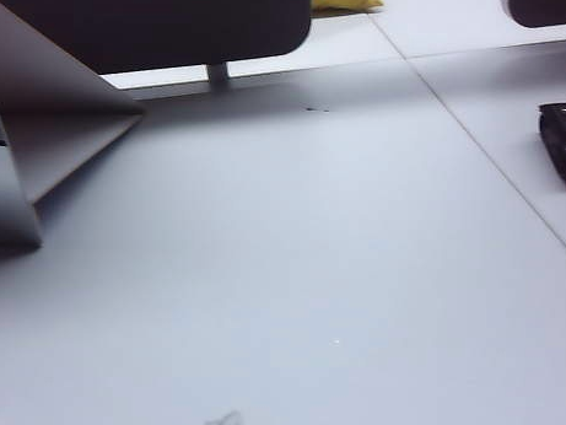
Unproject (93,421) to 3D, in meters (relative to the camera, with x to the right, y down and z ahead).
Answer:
(-0.087, 0.097, 0.255)

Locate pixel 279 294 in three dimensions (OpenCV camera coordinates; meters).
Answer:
(-0.002, 0.047, 0.320)

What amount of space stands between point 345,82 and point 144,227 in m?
0.29

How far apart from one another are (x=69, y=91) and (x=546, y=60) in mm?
474

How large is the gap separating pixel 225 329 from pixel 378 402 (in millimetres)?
89

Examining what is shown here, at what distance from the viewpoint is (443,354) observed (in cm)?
27.7

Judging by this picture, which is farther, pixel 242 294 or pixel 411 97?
pixel 411 97

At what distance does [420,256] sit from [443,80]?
0.29 m

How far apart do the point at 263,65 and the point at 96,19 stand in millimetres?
190

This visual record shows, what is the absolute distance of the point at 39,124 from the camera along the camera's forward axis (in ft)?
1.70

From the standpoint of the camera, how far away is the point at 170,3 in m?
0.54

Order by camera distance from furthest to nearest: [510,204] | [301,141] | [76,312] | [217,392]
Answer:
1. [301,141]
2. [510,204]
3. [76,312]
4. [217,392]

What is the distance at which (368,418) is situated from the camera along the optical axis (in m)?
0.25

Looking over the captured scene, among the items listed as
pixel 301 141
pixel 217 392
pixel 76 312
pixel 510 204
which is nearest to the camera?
pixel 217 392

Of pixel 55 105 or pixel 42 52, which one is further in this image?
pixel 55 105

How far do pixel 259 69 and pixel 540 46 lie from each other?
308mm

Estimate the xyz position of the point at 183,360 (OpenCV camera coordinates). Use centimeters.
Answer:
(-5.1, 7.5, 28.2)

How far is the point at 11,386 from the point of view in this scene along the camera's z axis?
0.900 feet

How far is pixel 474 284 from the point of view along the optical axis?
0.32 metres

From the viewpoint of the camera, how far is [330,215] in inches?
15.05

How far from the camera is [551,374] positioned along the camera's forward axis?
0.26 metres

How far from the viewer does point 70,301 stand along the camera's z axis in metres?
0.32

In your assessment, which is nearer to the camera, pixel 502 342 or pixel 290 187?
pixel 502 342
